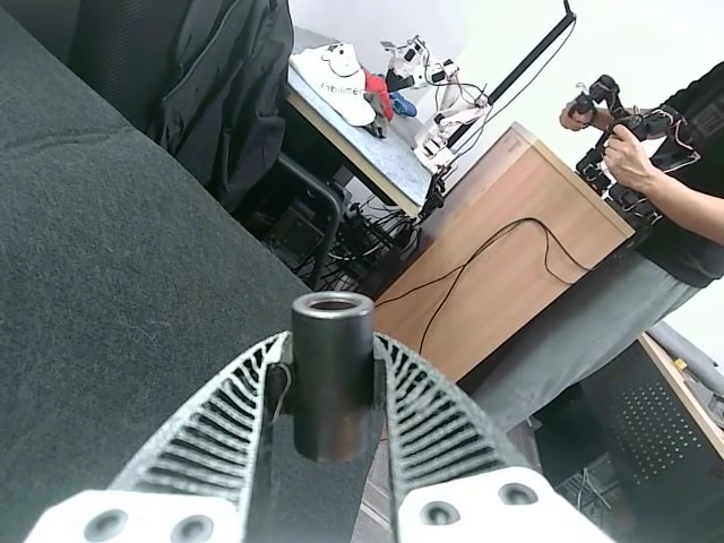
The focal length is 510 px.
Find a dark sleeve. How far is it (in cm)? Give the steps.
Position in the image: (332, 385)
Edges: (292, 376), (373, 376)
Apparent span = 373 - 292 = 81 px
True span ≈ 2.0 cm
Distance from the camera = focal length × true span / apparent span = 510 × 2.0 / 81 = 12.6 cm
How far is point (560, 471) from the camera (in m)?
2.226
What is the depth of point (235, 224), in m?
0.414
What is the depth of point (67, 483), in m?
0.201
